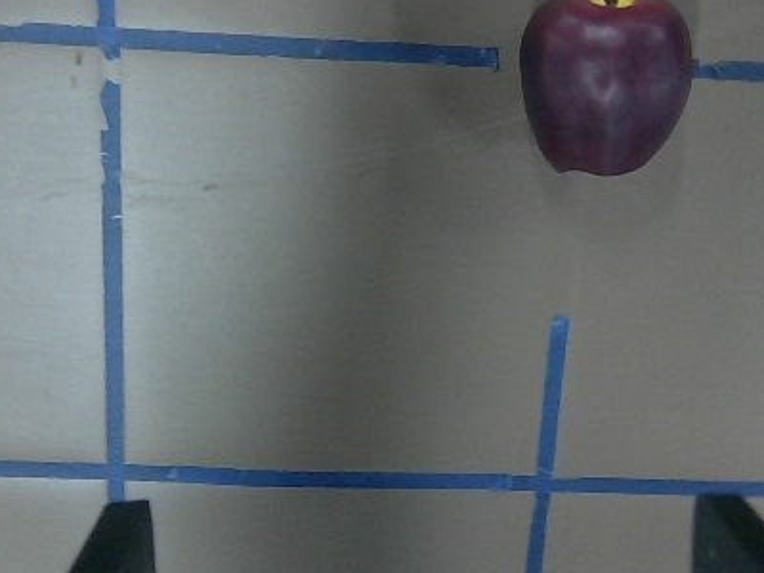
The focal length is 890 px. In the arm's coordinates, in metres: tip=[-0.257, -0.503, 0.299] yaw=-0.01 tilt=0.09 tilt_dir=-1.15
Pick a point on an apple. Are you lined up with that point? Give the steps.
Apple: pixel (604, 60)
Going straight down, the gripper lands at: (353, 195)
Offset right in the picture ~ 0.107 m
Offset up in the picture ~ 0.069 m
Picture right, in the arm's axes = (cos(yaw), sin(yaw)) = (cos(-0.01), sin(-0.01)) = (1.000, -0.010)
Picture up, in the arm's axes = (-sin(yaw), cos(yaw)) = (0.010, 1.000)
Move = offset right * picture right + offset up * picture up = 0.107 * (1.000, -0.010) + 0.069 * (0.010, 1.000) = (0.108, 0.068) m
New position = tip + move = (-0.257, -0.503) + (0.108, 0.068) = (-0.149, -0.435) m
Distance to move = sqrt(0.108**2 + 0.068**2) = 0.128 m
Lined up (within 0.02 m)? 0.128 >= 0.02, so no
